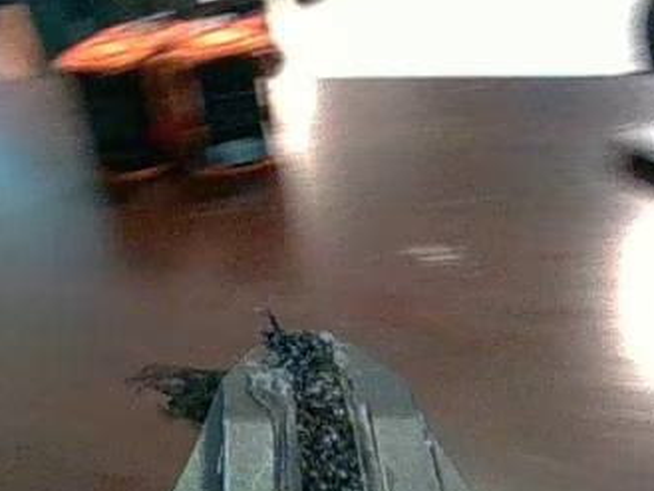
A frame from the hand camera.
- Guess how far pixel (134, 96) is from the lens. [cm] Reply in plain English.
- 49.4 centimetres from the camera.
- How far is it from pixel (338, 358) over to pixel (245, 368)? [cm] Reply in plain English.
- About 1.1 centimetres.
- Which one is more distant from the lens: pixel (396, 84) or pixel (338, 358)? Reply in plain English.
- Farther: pixel (396, 84)
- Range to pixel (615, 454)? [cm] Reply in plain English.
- 25.4 centimetres, roughly.
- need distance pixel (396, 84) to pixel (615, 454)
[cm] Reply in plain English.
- roughly 34.6 centimetres
